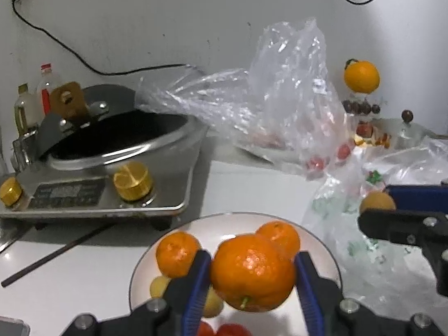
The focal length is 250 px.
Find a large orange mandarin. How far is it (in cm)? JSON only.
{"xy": [253, 275], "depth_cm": 10.0}
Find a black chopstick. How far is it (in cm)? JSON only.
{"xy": [44, 260], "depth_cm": 23.4}
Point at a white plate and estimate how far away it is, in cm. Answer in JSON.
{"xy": [278, 331], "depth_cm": 17.5}
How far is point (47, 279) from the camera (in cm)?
21.3
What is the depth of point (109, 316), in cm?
18.6
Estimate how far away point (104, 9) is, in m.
0.456
